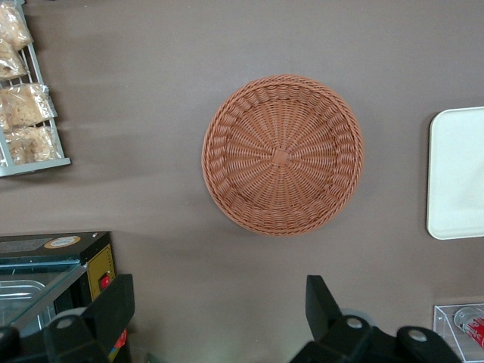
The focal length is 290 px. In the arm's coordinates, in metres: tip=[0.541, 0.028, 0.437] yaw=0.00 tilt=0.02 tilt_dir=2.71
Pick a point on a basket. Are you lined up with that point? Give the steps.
Basket: pixel (281, 155)
Going straight down, the gripper lands at: (240, 178)
Offset right in the image ≈ 0.082 m
Offset up in the image ≈ 0.044 m
Image right, in the arm's axes = (cos(yaw), sin(yaw)) = (cos(0.00), sin(0.00)) = (1.000, 0.000)
Image up, in the arm's axes = (-sin(yaw), cos(yaw)) = (0.000, 1.000)
Move = offset right × image right + offset up × image up = 0.082 × (1.000, 0.000) + 0.044 × (0.000, 1.000) = (0.082, 0.044) m
New position = tip + move = (0.541, 0.028) + (0.082, 0.044) = (0.623, 0.072) m
Length of the move = √(0.082² + 0.044²) = 0.093 m
Lined up (within 0.02 m)? 0.093 ≥ 0.02, so no
